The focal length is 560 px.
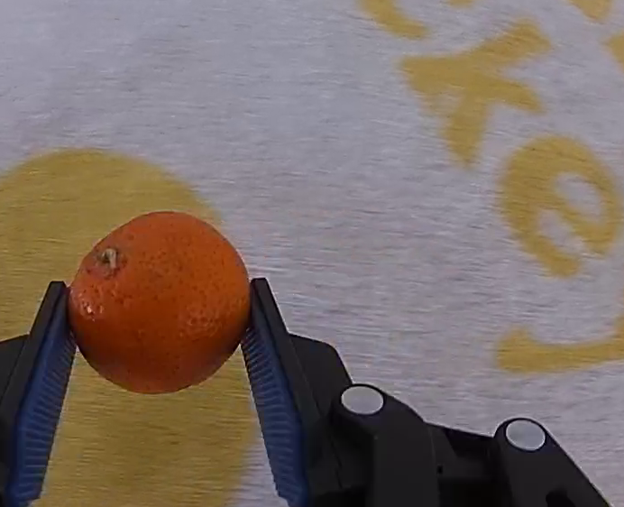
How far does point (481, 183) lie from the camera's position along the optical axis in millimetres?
173

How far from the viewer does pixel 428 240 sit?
0.169m

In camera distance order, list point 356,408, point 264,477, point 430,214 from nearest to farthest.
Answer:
point 356,408, point 264,477, point 430,214

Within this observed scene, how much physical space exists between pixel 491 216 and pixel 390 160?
0.038 metres

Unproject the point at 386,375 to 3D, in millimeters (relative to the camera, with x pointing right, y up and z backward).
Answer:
(23, -35, -158)

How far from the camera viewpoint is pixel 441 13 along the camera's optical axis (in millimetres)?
194

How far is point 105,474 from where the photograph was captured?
15.2cm

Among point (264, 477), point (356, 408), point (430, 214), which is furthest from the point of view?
point (430, 214)

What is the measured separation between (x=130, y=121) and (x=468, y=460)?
162mm

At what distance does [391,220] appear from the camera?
172 mm

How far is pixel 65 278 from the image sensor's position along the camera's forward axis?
0.562 feet

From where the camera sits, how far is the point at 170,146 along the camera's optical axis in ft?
0.605

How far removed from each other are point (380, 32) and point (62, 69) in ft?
0.419

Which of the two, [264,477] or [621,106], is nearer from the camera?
[264,477]

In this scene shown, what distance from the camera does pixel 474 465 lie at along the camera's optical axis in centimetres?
8.2

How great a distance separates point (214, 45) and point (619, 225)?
0.528 feet

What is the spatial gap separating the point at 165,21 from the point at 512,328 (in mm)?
171

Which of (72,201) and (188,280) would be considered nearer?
(188,280)

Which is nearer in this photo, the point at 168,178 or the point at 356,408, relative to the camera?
the point at 356,408

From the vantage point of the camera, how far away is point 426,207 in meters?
0.172

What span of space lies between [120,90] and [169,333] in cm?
12.9

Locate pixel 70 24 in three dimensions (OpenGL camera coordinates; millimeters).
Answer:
(-101, 98, -206)

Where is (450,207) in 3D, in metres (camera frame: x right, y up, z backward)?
(0.044, 0.013, -0.172)
